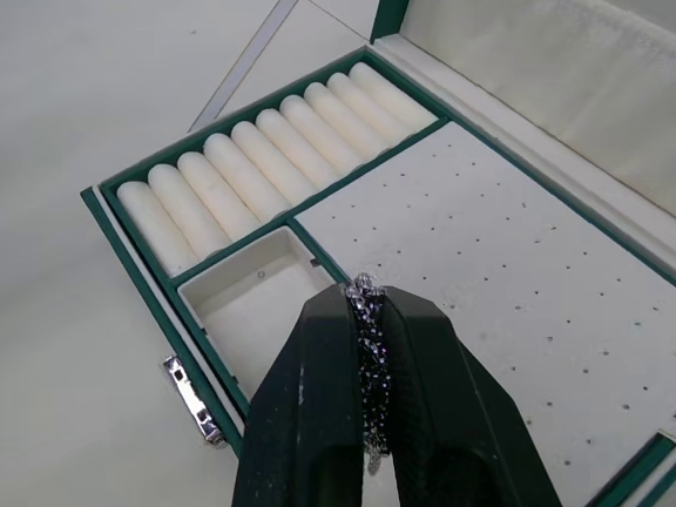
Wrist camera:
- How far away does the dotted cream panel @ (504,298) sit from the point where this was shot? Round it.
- It's about 0.16 metres away.
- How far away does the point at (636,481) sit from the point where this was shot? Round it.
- It's about 0.13 metres away.
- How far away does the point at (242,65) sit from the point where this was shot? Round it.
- It's about 0.32 metres away.
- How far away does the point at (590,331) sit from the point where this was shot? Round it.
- It's about 0.15 metres away.
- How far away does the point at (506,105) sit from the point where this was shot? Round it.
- It's about 0.22 metres away.
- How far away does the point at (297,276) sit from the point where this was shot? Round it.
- It's about 0.18 metres away.
